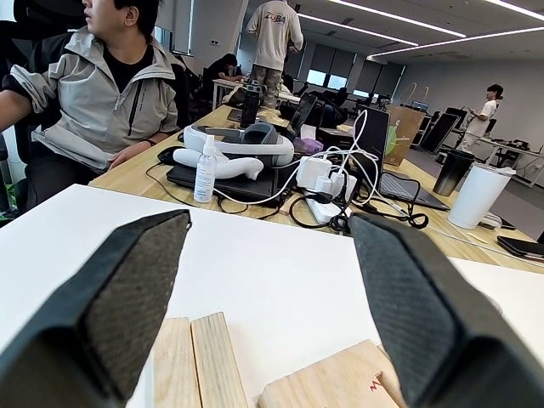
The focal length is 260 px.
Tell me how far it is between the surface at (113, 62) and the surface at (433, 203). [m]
1.123 m.

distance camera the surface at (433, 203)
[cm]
82.3 cm.

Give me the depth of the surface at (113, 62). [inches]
32.8 in.

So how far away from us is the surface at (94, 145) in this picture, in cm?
86.4 cm.

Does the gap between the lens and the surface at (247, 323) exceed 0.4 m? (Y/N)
N.

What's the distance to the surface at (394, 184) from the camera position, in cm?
91.2 cm.

